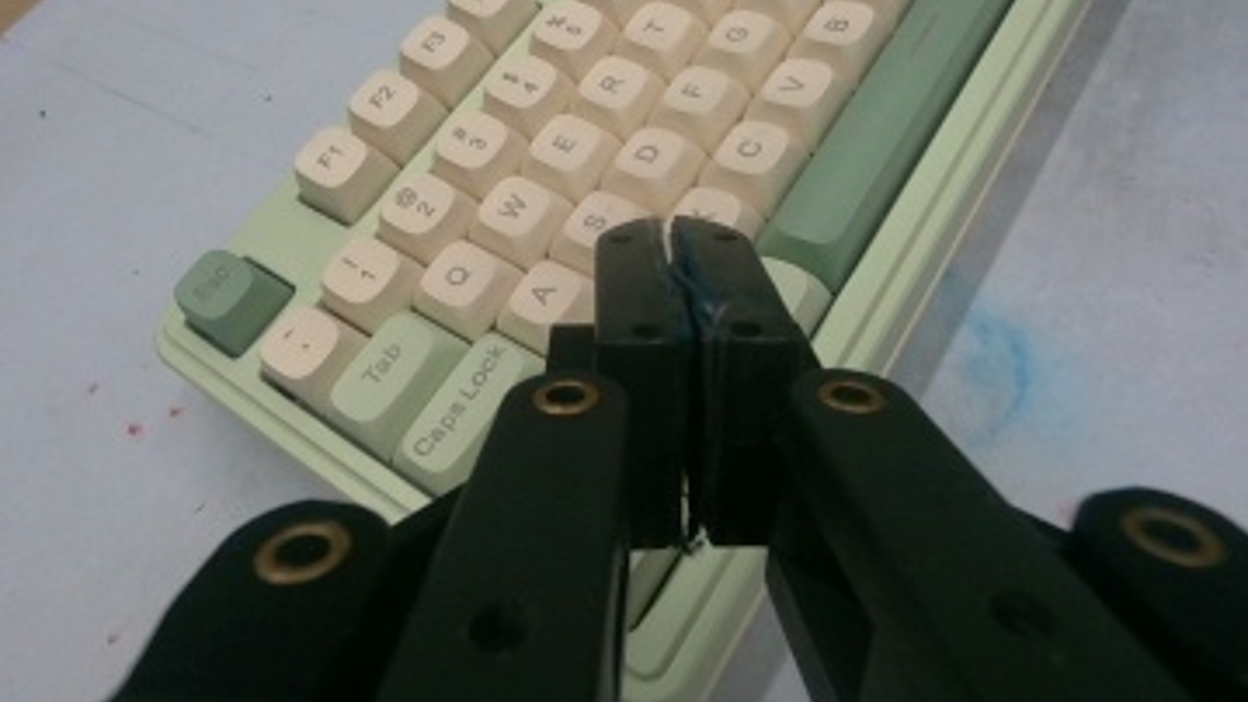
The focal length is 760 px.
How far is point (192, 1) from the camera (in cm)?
29.8
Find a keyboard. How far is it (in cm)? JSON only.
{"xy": [766, 74], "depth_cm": 16.6}
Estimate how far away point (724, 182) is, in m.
0.152
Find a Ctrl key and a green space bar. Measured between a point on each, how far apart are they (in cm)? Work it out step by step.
Ctrl key: at (234, 293), depth: about 15.8 cm
Green space bar: at (839, 203), depth: about 14.3 cm
Gap in the image plane: about 12.4 cm
Depth gap = 15.8 - 14.3 = 1.5 cm
Straight-line distance = sqrt(gap in the image plane^2 + depth gap^2) = sqrt(12.4^2 + 1.5^2) = 12.5 cm
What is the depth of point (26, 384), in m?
0.215
